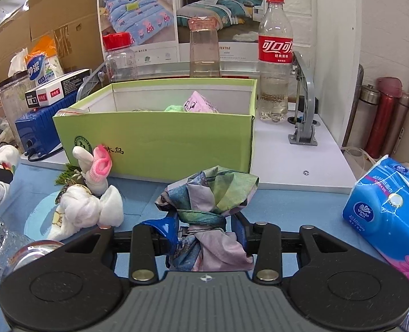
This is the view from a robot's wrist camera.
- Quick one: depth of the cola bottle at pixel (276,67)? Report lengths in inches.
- 12.6 inches
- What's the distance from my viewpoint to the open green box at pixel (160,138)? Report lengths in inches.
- 9.0 inches
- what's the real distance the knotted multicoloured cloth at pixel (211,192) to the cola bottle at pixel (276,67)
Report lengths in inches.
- 11.6 inches
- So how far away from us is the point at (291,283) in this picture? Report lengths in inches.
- 2.0 inches
